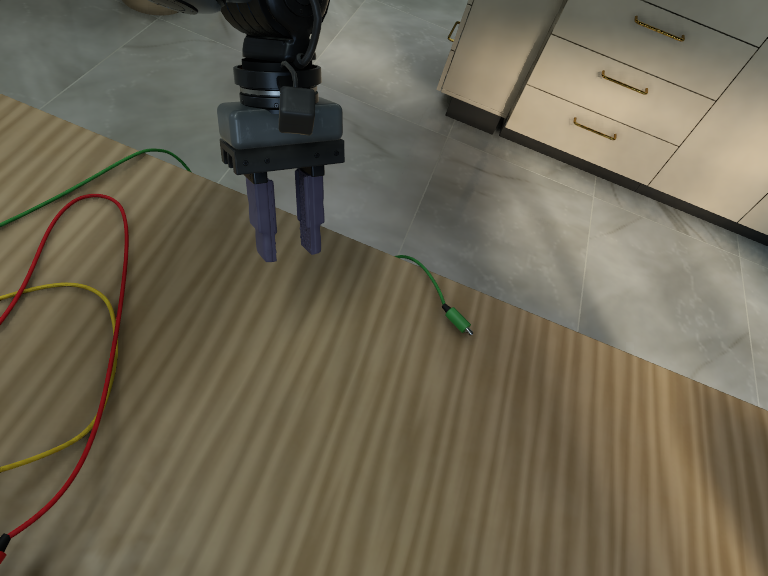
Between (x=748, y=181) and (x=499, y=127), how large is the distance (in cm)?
94.3

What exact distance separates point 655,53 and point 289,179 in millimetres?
1273

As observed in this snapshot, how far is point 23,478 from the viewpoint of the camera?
46.3 centimetres

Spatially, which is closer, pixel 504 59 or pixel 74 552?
pixel 74 552

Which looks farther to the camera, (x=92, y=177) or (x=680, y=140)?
(x=680, y=140)

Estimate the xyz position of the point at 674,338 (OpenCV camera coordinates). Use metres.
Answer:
(0.965, 0.168, 1.934)

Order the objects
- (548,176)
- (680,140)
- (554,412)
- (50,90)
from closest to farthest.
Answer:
(554,412) → (50,90) → (680,140) → (548,176)

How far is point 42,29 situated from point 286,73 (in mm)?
2166

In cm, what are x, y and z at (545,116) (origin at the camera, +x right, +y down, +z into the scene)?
(60.6, -64.4, 218.4)

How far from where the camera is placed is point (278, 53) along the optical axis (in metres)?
0.441

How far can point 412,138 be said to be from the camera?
7.342ft

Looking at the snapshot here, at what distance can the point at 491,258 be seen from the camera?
195.2 cm

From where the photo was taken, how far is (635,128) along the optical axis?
2119mm

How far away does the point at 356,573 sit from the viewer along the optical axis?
1.575ft

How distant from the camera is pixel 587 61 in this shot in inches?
78.46

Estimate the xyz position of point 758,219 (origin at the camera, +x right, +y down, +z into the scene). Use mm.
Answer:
(1430, -262, 2222)

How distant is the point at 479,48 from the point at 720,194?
106.1 centimetres

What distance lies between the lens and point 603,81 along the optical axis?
2.025 m

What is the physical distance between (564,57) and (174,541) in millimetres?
2000

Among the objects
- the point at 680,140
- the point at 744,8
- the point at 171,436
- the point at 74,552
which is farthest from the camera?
the point at 680,140

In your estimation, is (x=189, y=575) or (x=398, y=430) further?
(x=398, y=430)

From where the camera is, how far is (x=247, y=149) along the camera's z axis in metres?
0.460

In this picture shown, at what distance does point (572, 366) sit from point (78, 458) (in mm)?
505
